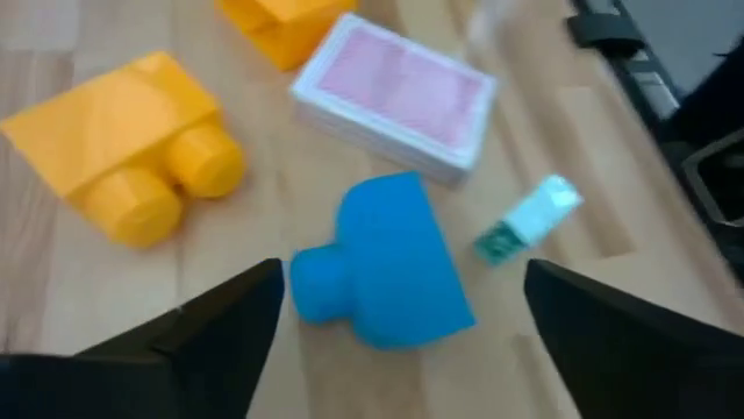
Which way, right or left, would I slide the gripper in a photo edit to move it toward the little pale mint block near (526, 218)? Right
Which one, the yellow block near (129, 144) or the pink-backed card deck, is not the rightmost of the two? The yellow block
Suppose the yellow block near (129, 144) gets bumped rightward in the photo. Does that move it toward the centre? Yes
Counting pixel rows from the top of the image, which of the blue block near (384, 264) or the pink-backed card deck has the higher row index? The blue block
Would a hand coming straight in from the left edge of the frame pass the pink-backed card deck's horizontal position before reaching the little pale mint block near (526, 218)'s? Yes
A curtain is lowered over the photo from its top edge. Which of the little pale mint block near (526, 218) or the yellow block near (129, 144) gets covered first? The yellow block
